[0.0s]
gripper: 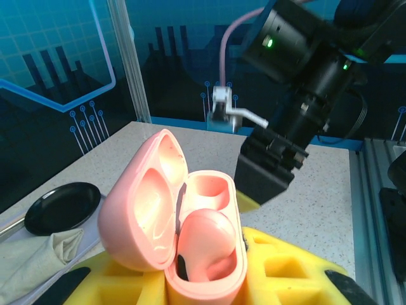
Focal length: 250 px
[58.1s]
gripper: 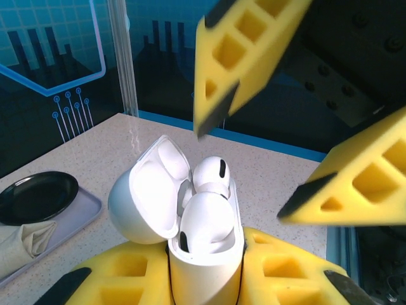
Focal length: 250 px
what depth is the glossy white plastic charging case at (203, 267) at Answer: It's roughly 5.9 cm from the lens.
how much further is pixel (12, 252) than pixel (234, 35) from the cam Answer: Pixel (12, 252) is farther by 27.7 cm.
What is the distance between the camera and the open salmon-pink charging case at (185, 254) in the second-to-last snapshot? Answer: Approximately 7.3 cm.
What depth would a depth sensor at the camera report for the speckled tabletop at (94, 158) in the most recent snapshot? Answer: The camera is 64.2 cm from the speckled tabletop at (94, 158) in the most recent snapshot.
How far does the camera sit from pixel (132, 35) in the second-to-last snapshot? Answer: 78.6 cm from the camera.
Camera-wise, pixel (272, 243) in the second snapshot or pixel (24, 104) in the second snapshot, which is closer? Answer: It looks like pixel (272, 243) in the second snapshot is nearer.
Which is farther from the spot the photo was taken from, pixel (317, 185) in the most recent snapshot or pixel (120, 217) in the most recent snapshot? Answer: The more distant is pixel (317, 185) in the most recent snapshot.
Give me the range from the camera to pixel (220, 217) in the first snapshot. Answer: Pixel (220, 217) in the first snapshot sits about 7.1 cm away.
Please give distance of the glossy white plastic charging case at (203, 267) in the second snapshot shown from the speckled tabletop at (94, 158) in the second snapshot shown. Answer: Estimated: 64.7 cm.
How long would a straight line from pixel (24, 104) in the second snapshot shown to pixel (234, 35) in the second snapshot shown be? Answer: Looks like 66.8 cm.
